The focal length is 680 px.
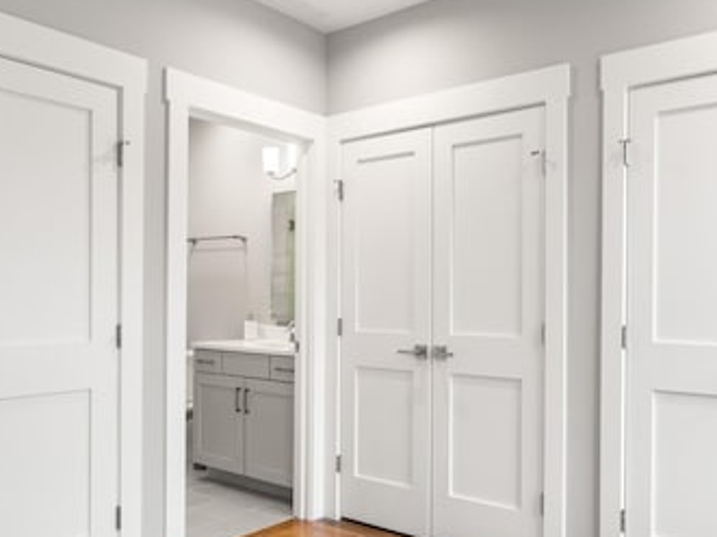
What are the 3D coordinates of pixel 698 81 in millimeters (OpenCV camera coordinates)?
(1327, -730, 2529)

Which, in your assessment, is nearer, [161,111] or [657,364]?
[657,364]

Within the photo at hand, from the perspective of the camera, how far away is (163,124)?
3124 millimetres

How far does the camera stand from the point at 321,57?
388 centimetres

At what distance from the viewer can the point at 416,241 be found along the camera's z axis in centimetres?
343

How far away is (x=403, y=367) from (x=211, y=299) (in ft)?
8.58

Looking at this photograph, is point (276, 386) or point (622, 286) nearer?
point (622, 286)

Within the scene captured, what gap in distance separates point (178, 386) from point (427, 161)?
1.59 metres

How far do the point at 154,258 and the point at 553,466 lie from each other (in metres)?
1.97

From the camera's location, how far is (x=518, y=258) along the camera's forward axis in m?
3.06

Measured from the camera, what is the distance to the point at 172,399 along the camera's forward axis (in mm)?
3100

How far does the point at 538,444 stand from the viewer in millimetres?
2963

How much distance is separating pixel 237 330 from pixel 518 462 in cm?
297

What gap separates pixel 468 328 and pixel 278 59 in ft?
5.62

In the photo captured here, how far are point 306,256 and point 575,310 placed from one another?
1.55 m

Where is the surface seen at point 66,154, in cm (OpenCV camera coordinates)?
(-113, -44, 282)

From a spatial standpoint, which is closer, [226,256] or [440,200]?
[440,200]

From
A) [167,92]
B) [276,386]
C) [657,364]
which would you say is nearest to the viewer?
[657,364]

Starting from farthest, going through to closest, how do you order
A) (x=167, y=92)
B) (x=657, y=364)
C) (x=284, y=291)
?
(x=284, y=291) > (x=167, y=92) > (x=657, y=364)

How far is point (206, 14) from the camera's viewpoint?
10.9ft

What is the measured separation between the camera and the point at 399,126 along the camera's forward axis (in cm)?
350

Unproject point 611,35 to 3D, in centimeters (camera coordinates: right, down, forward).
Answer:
(107, -98, 279)

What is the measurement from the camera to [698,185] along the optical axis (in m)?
2.52
